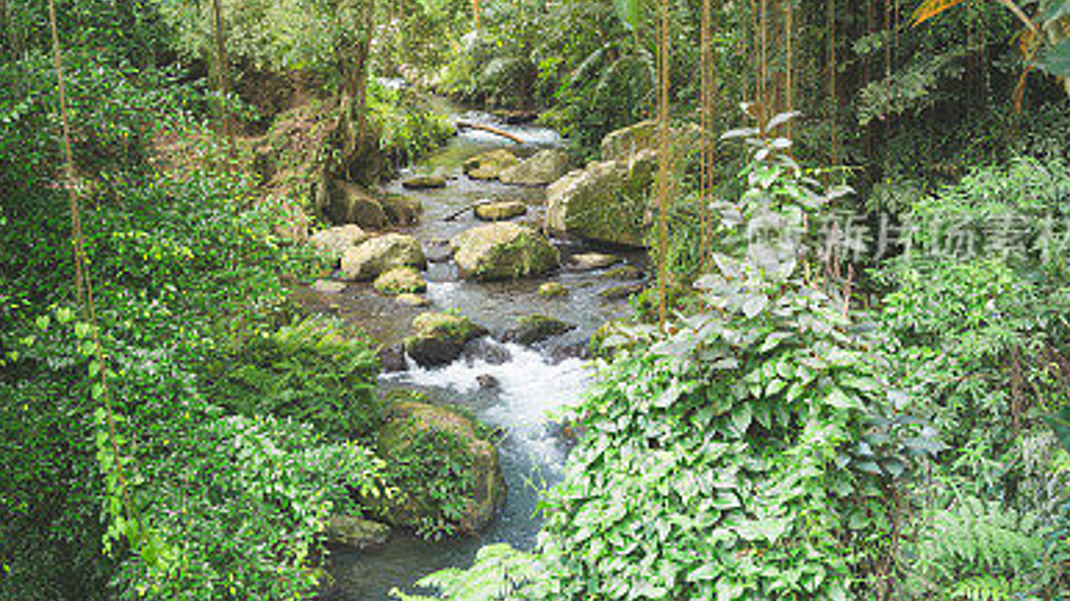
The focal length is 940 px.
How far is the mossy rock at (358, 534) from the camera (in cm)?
553.9
